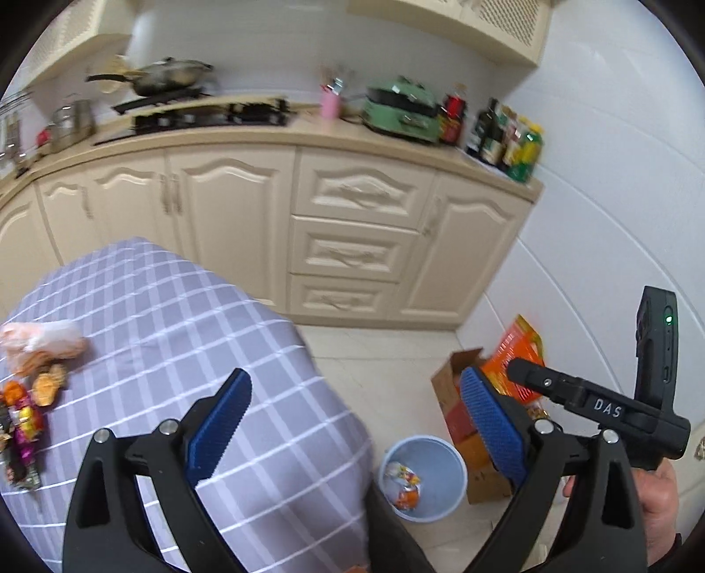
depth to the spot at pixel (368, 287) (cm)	101.4
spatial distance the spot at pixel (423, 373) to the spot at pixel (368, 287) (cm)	44.5
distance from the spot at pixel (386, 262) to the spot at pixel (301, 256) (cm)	29.1
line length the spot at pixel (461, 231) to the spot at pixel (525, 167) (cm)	35.6
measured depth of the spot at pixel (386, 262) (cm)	93.6
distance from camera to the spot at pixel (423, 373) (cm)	110.2
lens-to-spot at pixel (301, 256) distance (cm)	88.8
